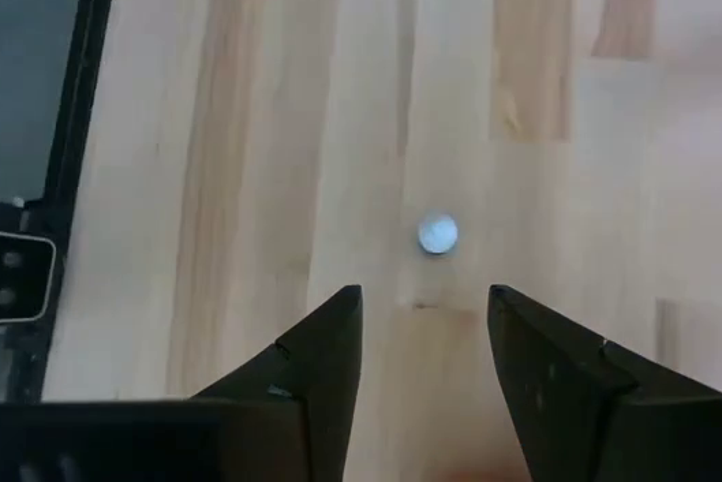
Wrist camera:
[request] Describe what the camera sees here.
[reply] The view looks down at a light wooden surface made of joined strips, with a small round whitish-blue object on it. Two dark gripper fingers reach in from the bottom of the view. Part of a black-framed item shows along the left edge.
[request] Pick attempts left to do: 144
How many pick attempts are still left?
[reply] 144 pick attempts
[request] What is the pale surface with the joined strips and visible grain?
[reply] It is a light wooden surface, like a tabletop.
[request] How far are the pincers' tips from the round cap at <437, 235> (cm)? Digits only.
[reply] 12.4
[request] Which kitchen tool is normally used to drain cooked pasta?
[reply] A colander
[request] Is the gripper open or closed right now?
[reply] It's open.
